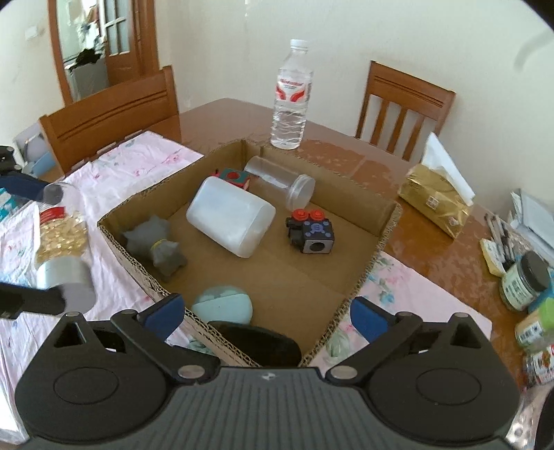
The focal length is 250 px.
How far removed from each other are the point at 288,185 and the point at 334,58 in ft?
3.402

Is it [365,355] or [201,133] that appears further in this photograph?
[201,133]

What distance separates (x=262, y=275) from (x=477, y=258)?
359mm

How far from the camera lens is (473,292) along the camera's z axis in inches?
11.13

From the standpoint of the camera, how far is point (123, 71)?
1.670 metres

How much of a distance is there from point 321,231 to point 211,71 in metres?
1.616

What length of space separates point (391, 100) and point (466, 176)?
1.612 ft

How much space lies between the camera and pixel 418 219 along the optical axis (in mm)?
378

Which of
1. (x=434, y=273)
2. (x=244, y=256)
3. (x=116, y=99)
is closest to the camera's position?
(x=244, y=256)

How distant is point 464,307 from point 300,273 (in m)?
0.236

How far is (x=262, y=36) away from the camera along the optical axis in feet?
3.529

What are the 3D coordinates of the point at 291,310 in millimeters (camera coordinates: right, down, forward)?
(23, 73, 250)

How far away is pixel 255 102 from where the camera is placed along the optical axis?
1390 millimetres

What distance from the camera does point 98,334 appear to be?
7.3 centimetres

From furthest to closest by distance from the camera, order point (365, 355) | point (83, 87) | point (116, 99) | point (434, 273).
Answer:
1. point (83, 87)
2. point (116, 99)
3. point (434, 273)
4. point (365, 355)

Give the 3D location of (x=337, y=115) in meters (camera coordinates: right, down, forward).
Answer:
(0.345, -0.605, 1.148)

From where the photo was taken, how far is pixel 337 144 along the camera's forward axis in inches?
20.52

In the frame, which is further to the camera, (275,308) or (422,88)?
(422,88)

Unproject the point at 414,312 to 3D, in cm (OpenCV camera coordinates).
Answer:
(17.5, 9.0, 26.4)

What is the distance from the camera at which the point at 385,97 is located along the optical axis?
89.3 cm

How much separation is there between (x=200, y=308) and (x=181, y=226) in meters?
0.131

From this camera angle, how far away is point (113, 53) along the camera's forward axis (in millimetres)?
1614

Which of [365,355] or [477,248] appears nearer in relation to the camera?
[365,355]
